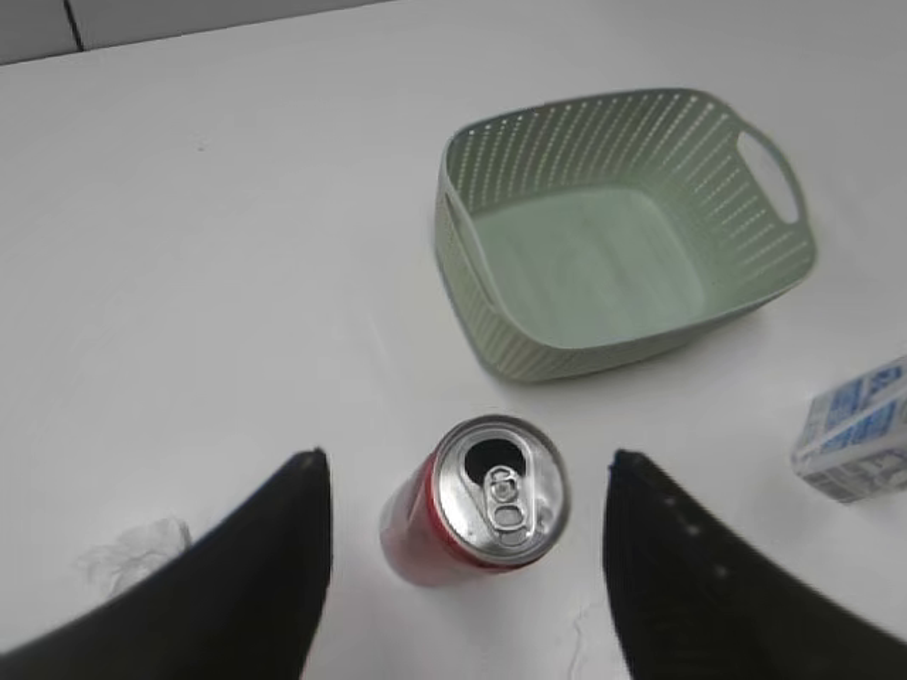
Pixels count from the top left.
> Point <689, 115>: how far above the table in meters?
0.08
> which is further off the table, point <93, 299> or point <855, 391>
point <855, 391>
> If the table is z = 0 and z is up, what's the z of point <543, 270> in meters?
0.00
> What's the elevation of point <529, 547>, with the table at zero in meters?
0.14
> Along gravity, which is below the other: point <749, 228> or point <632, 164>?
point <632, 164>
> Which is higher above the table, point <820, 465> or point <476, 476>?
point <476, 476>
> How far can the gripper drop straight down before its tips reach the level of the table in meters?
0.27
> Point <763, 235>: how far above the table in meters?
0.06
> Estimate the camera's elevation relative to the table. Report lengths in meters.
0.39
